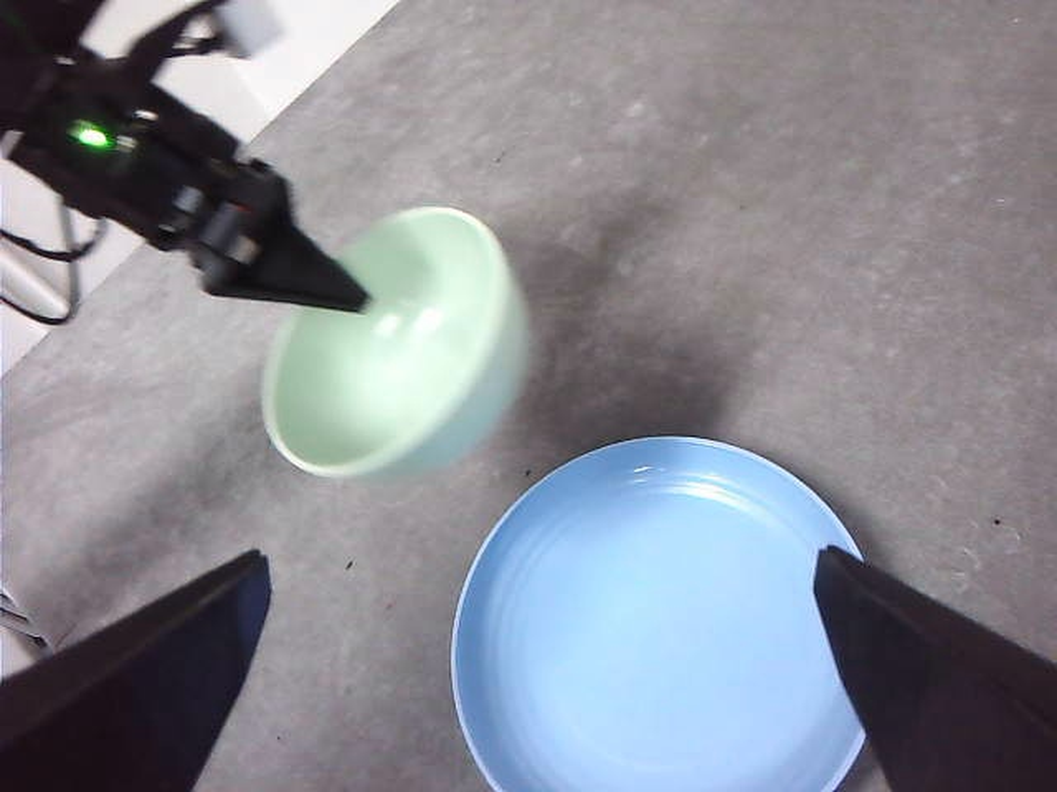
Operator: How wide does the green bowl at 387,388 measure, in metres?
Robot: 0.132 metres.
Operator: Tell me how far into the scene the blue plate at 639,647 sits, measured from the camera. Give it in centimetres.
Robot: 35.9 centimetres.
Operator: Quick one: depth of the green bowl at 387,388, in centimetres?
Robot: 39.0 centimetres.
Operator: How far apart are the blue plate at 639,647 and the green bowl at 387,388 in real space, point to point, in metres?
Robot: 0.182 metres.
